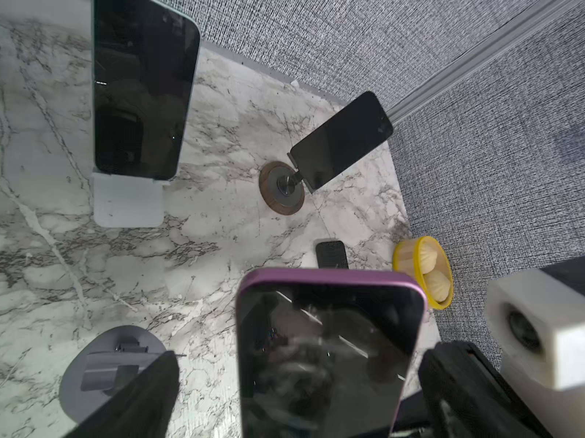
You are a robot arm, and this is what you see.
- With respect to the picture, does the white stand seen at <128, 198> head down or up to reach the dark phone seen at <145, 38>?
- up
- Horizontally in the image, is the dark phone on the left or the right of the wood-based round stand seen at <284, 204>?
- left
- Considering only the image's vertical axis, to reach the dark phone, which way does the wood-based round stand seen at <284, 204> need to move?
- up
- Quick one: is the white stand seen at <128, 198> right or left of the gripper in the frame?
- left
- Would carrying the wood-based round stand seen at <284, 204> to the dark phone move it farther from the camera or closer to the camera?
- closer
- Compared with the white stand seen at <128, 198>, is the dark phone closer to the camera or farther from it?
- closer
